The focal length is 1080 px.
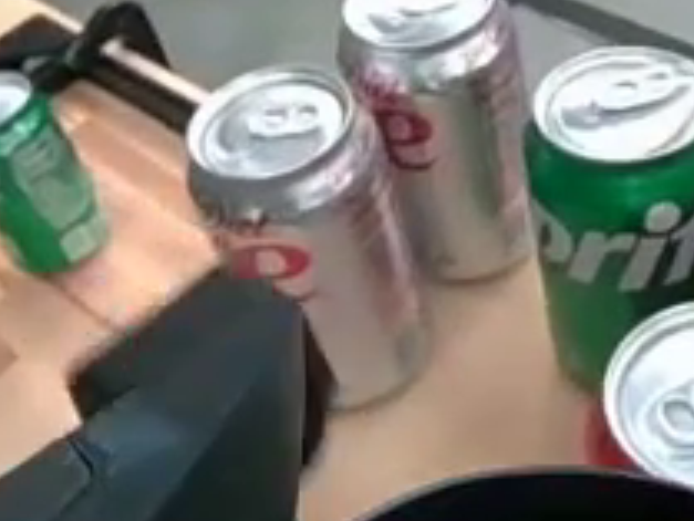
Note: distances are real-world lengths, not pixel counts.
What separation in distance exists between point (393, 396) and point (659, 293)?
0.130 m

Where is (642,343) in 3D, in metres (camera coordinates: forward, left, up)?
(0.272, -0.076, -0.021)

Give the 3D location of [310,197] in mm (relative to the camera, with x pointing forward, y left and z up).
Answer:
(354, 11, 21)

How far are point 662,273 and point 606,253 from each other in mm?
20

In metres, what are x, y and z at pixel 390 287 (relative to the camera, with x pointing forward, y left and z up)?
(0.390, -0.017, -0.009)

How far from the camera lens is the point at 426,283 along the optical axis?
0.465m

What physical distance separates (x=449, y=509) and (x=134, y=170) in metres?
0.675

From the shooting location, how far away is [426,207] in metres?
0.415

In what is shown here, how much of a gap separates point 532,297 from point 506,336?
0.074 feet

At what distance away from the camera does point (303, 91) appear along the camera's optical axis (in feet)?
1.263

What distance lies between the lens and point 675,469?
0.808 feet

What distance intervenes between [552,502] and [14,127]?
55.4 cm

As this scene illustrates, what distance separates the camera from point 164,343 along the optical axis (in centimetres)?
19.0

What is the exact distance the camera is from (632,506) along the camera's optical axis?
0.343 feet

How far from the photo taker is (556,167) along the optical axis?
334mm

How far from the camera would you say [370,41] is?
392 millimetres

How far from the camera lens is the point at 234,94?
15.54 inches
